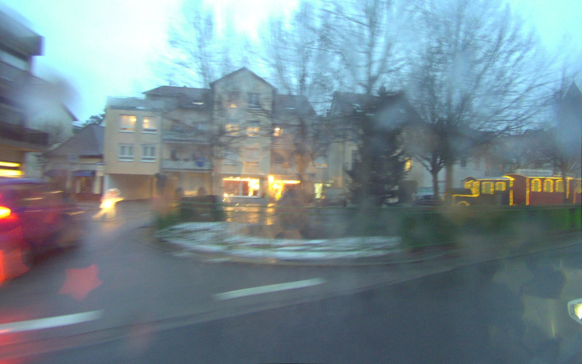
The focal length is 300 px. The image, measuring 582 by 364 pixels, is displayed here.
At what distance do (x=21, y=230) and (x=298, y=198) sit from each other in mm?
6340

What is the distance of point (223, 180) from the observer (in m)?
30.0

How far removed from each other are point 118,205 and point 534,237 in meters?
14.6

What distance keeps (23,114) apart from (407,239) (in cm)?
2351

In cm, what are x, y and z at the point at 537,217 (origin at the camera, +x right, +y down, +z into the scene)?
(751, 99, 918)

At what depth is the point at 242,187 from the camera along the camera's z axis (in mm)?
30268

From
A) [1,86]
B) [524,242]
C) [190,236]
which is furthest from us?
[1,86]

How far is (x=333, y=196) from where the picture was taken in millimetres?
21009

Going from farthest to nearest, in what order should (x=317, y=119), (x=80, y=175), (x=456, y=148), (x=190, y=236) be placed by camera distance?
(x=80, y=175) > (x=456, y=148) > (x=317, y=119) > (x=190, y=236)

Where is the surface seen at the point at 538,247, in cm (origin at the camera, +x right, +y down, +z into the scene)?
(635, 157, 773)

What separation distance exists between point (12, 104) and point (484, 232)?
2479cm

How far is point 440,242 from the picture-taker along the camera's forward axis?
22.7 ft

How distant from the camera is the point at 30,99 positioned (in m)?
18.6

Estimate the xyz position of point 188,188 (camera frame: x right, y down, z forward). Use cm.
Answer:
(-1088, 41, 3110)

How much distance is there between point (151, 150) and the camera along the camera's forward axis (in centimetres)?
2971

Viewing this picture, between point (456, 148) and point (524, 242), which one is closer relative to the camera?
point (524, 242)

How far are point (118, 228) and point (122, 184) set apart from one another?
24.8 meters

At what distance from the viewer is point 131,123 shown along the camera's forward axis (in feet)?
96.0

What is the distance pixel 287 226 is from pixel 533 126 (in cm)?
999

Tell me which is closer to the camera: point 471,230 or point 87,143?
point 471,230

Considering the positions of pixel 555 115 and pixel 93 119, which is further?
pixel 93 119

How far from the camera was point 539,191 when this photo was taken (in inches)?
683

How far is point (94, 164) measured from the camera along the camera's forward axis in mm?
28438
